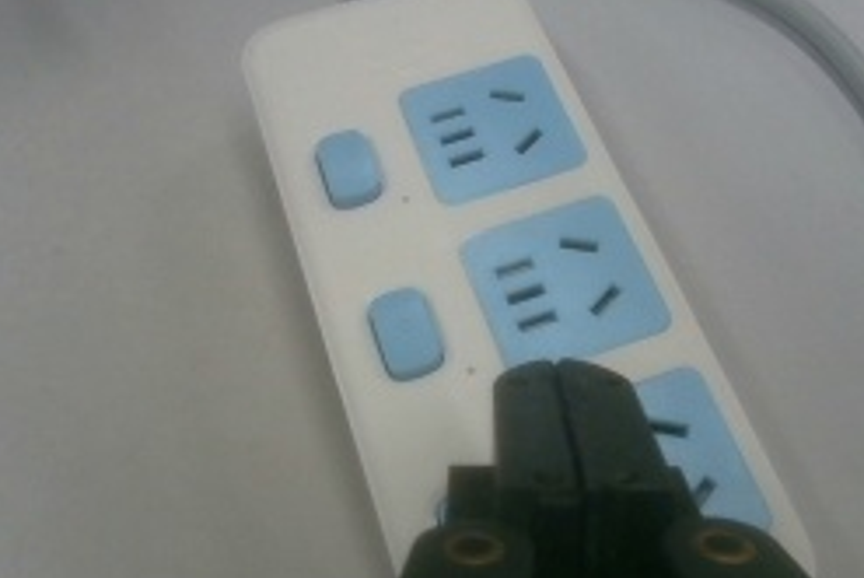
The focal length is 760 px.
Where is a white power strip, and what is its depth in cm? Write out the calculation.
Position in the image: (480, 257)
Edges: (333, 358), (661, 258)
Apparent size = √((661 - 333)² + (358 - 258)²) = 343 px
Actual size ≈ 6.9 cm
Distance = focal length · actual size / apparent size = 760 · 6.9 / 343 = 15.3 cm
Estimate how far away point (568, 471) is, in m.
0.084
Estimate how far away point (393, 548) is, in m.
0.135
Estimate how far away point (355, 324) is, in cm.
15.1
